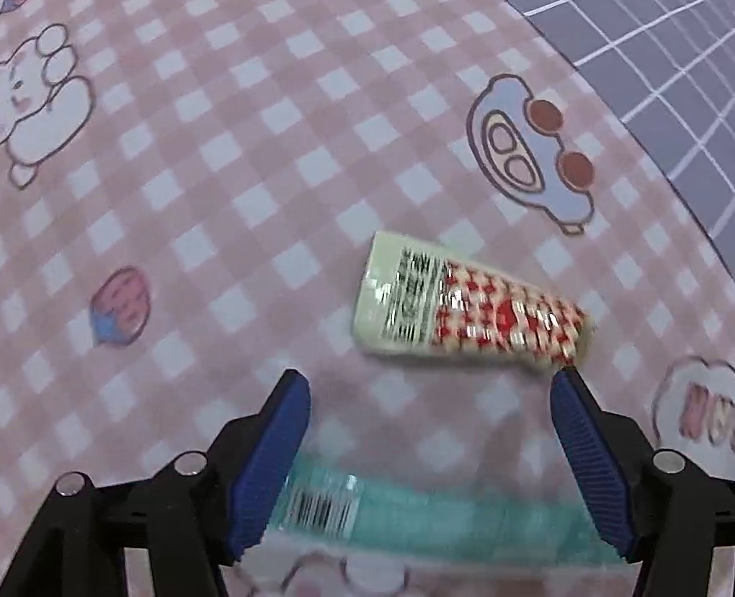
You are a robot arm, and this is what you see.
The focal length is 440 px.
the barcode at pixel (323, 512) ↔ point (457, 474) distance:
4.4 cm.
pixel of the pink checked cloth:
(212, 178)
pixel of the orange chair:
No orange chair visible.
